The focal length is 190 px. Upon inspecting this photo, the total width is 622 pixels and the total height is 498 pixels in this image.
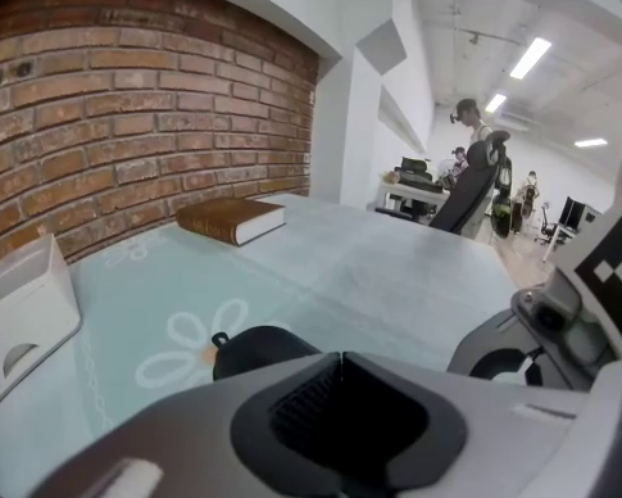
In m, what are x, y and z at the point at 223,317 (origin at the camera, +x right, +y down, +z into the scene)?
(-0.102, 0.078, 0.209)

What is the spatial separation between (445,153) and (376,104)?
4.48 metres

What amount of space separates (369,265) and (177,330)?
296mm

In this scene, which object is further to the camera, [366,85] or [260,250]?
[366,85]

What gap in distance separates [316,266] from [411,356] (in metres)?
0.20

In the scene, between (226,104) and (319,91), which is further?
(319,91)

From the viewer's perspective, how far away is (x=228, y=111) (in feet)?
1.81

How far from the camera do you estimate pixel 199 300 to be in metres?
0.23

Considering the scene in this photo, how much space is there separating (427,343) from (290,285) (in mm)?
190

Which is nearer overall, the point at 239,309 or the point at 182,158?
the point at 239,309

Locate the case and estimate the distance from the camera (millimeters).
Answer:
[258,345], 124 millimeters

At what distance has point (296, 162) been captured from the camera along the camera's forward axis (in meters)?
0.91

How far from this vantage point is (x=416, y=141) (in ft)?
9.56

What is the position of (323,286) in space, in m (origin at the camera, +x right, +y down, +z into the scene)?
(0.018, 0.053, 0.269)

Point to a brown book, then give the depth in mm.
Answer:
(230, 221), 362 mm

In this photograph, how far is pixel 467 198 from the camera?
23.08 inches

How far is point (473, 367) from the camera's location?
3.61 inches

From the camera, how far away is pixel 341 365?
9.6 centimetres

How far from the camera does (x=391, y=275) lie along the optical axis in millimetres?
299
